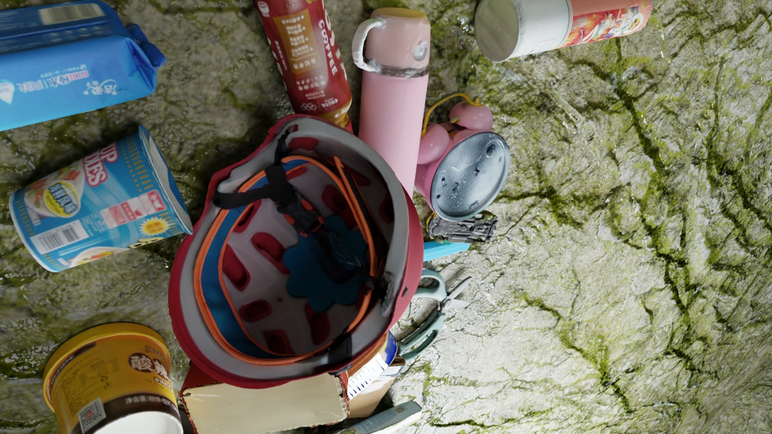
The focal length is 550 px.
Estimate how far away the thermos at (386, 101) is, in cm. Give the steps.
Edge pixels: (411, 9), (411, 197)
Actual size parallel to the image plane: about 19.0 cm
Size in pixels = 197 - 9 = 188 px
Depth = focal length * actual size / size in pixels = 550 * 19.0 / 188 = 55.6 cm
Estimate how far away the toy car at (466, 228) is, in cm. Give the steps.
Edge pixels: (427, 230), (496, 225)
Actual size parallel to the image plane: about 9.3 cm
Size in pixels = sqrt((496 - 427)^2 + (230 - 225)^2) = 69 px
Depth = focal length * actual size / size in pixels = 550 * 9.3 / 69 = 74.1 cm
